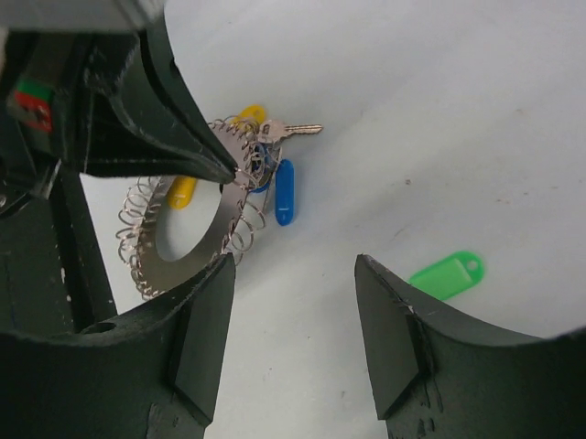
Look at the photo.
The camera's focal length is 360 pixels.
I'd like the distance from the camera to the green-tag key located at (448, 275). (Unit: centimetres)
The depth is 21.8 cm.
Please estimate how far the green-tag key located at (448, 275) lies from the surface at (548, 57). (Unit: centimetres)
17.1 cm or so.
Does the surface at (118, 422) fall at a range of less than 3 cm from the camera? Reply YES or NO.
NO
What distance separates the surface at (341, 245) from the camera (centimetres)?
Roughly 24.9 cm.
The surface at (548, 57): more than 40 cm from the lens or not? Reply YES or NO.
NO
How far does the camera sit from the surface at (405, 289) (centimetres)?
Close to 10.3 cm.
